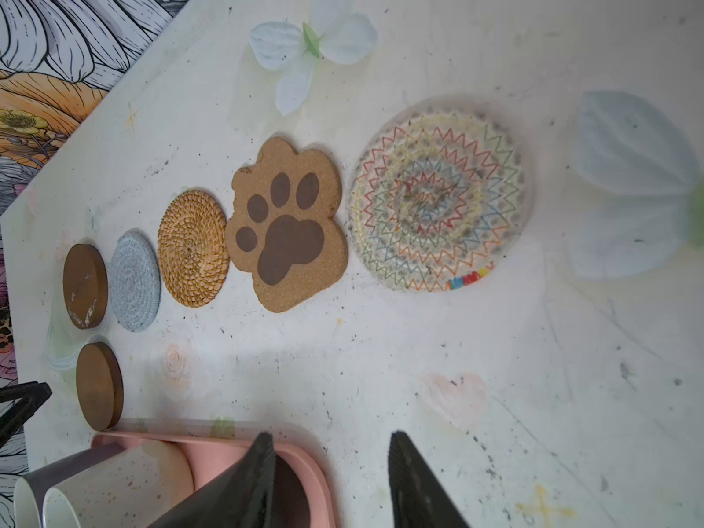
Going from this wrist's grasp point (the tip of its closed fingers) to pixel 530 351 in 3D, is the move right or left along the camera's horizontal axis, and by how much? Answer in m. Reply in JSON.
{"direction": "right", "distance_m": 0.103}

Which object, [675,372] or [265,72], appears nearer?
[675,372]

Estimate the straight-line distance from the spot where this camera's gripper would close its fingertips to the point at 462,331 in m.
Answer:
0.114

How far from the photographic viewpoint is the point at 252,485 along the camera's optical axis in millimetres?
66

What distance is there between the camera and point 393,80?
19.8 cm

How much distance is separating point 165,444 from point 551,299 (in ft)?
1.167

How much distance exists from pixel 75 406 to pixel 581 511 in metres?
0.608

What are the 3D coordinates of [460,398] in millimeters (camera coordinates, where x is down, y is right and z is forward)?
(76, 64, 178)

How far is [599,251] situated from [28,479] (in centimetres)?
52.2

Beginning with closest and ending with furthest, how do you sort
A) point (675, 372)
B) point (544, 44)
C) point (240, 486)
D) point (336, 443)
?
point (240, 486) → point (675, 372) → point (544, 44) → point (336, 443)

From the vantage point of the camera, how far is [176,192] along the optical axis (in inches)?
11.73

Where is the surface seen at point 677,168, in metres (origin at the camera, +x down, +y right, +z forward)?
(-0.038, 0.140, 0.143)

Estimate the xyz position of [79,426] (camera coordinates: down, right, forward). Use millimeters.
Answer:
(231, -416, 407)

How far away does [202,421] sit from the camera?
0.281 m

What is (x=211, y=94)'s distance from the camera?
274 millimetres

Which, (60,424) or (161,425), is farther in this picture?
(60,424)

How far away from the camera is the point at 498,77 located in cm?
17.3

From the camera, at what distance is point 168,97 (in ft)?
0.994

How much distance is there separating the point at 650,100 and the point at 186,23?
1.186 feet

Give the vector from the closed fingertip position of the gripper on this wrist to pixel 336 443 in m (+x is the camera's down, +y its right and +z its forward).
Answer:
(0.070, -0.004, 0.123)

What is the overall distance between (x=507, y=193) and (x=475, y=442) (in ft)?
0.436

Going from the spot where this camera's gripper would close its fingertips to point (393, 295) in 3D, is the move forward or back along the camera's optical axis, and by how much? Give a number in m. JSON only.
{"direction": "forward", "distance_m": 0.105}

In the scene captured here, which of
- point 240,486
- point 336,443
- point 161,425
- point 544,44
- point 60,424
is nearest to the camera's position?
point 240,486

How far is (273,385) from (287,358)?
28mm

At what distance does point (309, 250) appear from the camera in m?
0.217

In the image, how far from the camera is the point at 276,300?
23.1 centimetres
